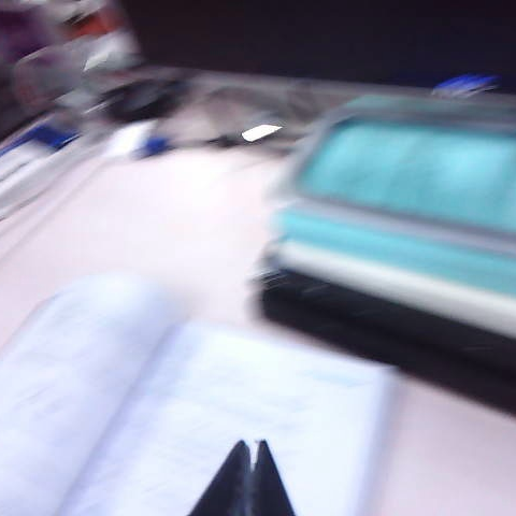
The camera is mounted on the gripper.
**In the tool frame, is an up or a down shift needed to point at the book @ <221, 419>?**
down

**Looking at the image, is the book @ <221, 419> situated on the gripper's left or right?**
left

